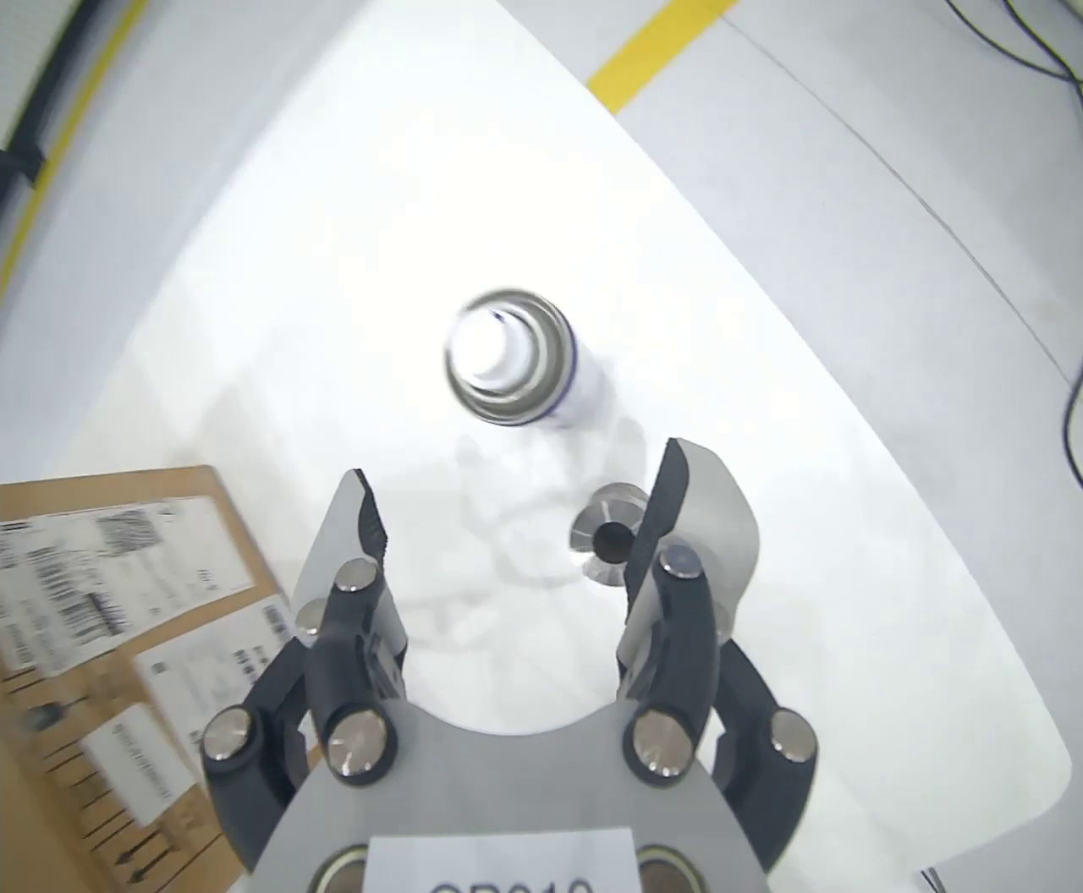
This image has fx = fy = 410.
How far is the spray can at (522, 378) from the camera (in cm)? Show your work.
Physical size ≈ 4.2 cm
Edge pixels: (522, 425), (524, 292)
Size in the image = √((524 − 522)² + (425 − 292)²) = 133 px
Distance from the camera = focal length × physical size ÷ size in the image = 410 × 4.2 ÷ 133 = 12.9 cm
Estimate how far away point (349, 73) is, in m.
0.242
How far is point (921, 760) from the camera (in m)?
0.191
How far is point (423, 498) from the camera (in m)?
0.253
